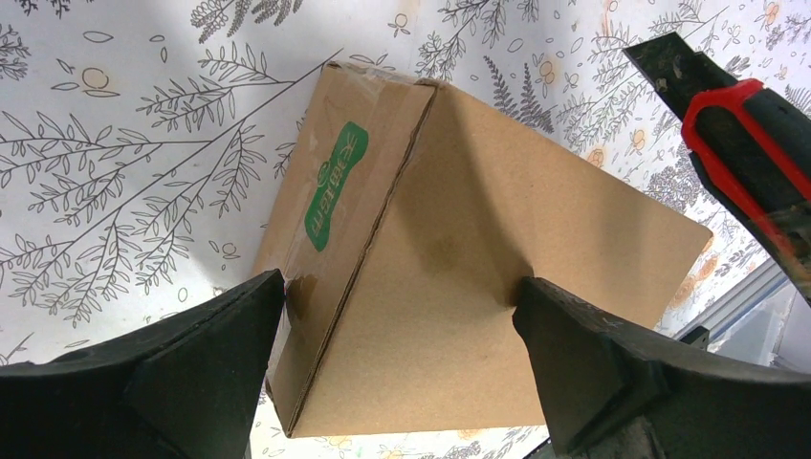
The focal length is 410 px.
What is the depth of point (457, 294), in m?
0.134
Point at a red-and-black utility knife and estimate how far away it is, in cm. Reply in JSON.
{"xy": [744, 129], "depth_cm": 12.7}
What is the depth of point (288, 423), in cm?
12.5
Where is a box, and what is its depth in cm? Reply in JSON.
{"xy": [437, 205], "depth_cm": 11.7}
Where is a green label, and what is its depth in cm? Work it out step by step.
Pixel: (353, 138)
Edges: (310, 238), (357, 125)
Span in pixels = sqrt((357 - 310)**2 + (238 - 125)**2) = 122 px
Actual span ~ 4.2 cm
Distance = focal length * actual span / span in pixels = 410 * 4.2 / 122 = 14.1 cm
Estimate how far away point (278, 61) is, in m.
0.171
